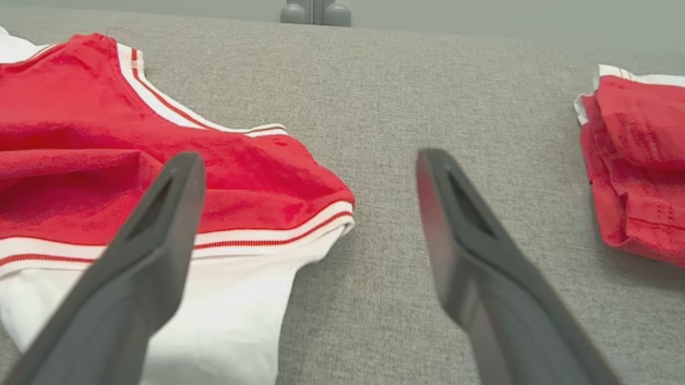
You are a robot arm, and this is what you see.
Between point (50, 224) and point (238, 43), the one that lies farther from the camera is point (238, 43).
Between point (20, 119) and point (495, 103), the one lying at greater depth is point (495, 103).
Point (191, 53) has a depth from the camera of 37.7 cm.
